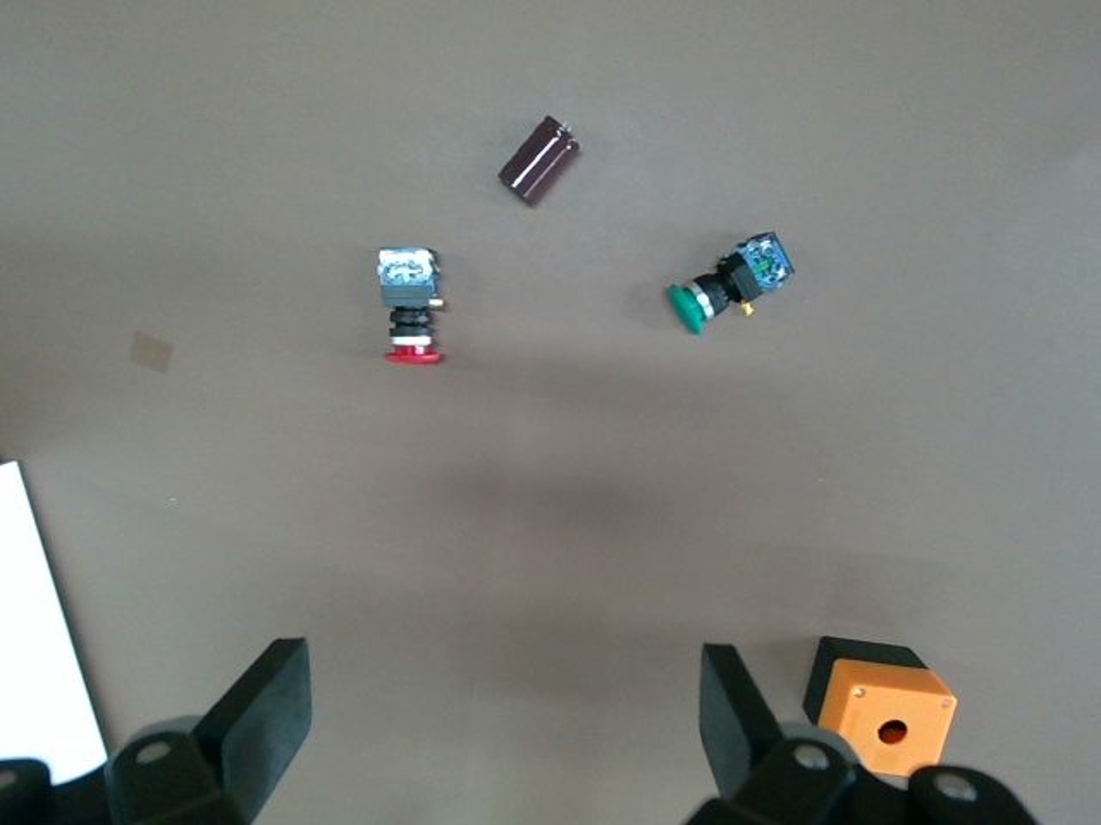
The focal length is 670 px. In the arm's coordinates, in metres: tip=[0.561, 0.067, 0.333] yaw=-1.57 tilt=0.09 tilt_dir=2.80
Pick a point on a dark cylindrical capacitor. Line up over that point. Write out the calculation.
Dark cylindrical capacitor: at (544, 155)
Where the gripper would land: (549, 405)
Offset right in the image ≈ 0.001 m
Offset up in the image ≈ 0.171 m
Image right, in the arm's axes = (cos(yaw), sin(yaw)) = (cos(-1.57), sin(-1.57)) = (0.001, -1.000)
Image up, in the arm's axes = (-sin(yaw), cos(yaw)) = (1.000, 0.001)
Move = offset right * image right + offset up * image up = 0.001 * (0.001, -1.000) + 0.171 * (1.000, 0.001) = (0.171, -0.001) m
Target = tip + move = (0.561, 0.067) + (0.171, -0.001) = (0.732, 0.066) m
Length of the move = sqrt(0.171^2 + (-0.001)^2) = 0.171 m
Already lined up (within 0.02 m)? 0.171 >= 0.02, so no
